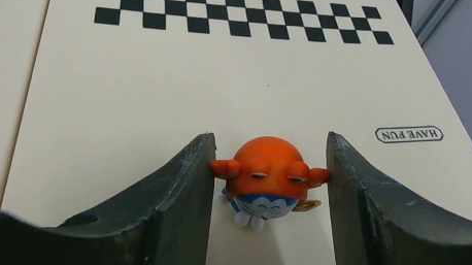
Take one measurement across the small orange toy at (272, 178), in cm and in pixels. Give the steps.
Real size ≈ 2.7 cm
Edge pixels: (257, 138), (286, 213)
Apparent size = √((286 - 257)² + (213 - 138)²) = 80 px
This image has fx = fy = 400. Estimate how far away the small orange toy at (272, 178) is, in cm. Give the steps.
Distance from the camera = focal length · real size / apparent size = 400 · 2.7 / 80 = 13.5 cm
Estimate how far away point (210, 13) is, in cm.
23.9
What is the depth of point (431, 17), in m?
0.757
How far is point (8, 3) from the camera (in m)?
0.203
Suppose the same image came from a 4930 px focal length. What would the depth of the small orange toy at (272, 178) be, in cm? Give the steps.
Distance from the camera = focal length · real size / apparent size = 4930 · 2.7 / 80 = 166.4 cm
